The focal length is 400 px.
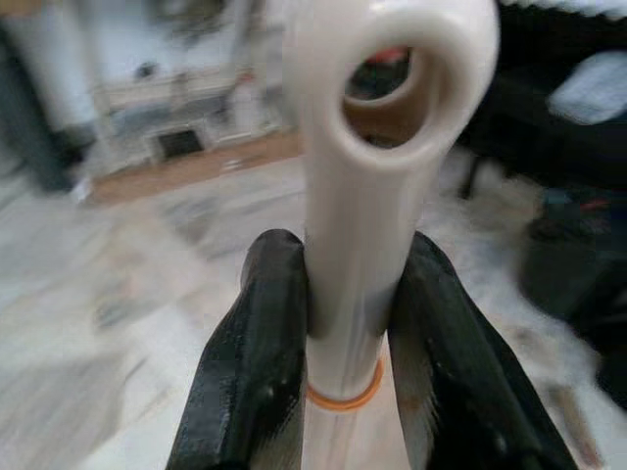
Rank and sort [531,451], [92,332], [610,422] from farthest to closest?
[92,332] → [610,422] → [531,451]

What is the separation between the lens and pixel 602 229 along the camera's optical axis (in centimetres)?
88.3

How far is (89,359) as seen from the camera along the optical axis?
88.8cm

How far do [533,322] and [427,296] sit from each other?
42.92 inches

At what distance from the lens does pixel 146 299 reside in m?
1.017

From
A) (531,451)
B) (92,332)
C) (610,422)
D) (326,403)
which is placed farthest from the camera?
(92,332)

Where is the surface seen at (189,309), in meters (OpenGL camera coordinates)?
(-0.314, -0.190, -0.993)

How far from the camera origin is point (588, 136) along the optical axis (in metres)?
0.972

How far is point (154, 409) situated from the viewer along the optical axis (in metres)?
0.819

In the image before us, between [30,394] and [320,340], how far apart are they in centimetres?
100.5

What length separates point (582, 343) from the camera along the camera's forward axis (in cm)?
96.0

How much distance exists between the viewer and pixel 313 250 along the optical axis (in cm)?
7.7

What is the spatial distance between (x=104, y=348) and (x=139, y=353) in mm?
85

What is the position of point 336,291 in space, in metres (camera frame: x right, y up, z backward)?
(0.004, -0.011, -0.079)

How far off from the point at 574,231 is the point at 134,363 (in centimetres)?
102.4

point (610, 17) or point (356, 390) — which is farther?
point (610, 17)

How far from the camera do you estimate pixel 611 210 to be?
0.933m

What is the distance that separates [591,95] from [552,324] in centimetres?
55.5

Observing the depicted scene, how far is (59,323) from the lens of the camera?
3.126 feet

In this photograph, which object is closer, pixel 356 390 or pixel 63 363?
pixel 356 390

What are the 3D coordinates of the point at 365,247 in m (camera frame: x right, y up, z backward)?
(0.009, -0.002, -0.070)

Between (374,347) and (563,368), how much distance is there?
3.327 ft
